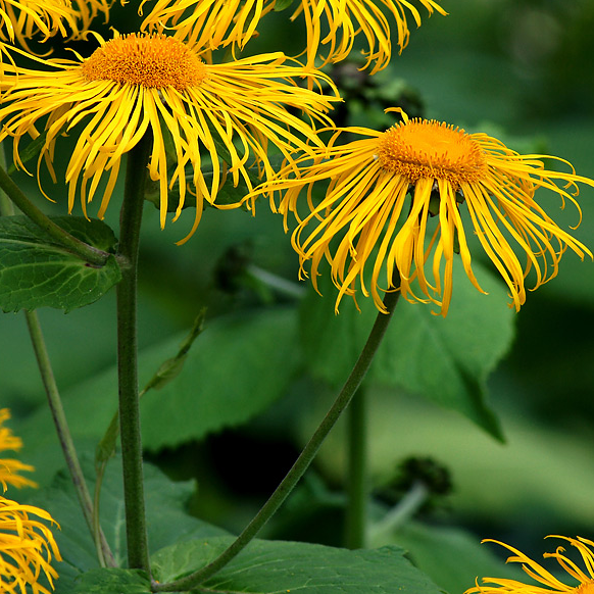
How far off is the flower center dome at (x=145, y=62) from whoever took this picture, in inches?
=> 14.3 in.
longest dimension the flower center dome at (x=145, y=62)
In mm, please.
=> 25 mm.
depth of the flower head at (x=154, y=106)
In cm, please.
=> 35.7 cm.
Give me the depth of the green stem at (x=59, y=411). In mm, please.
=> 410 mm.
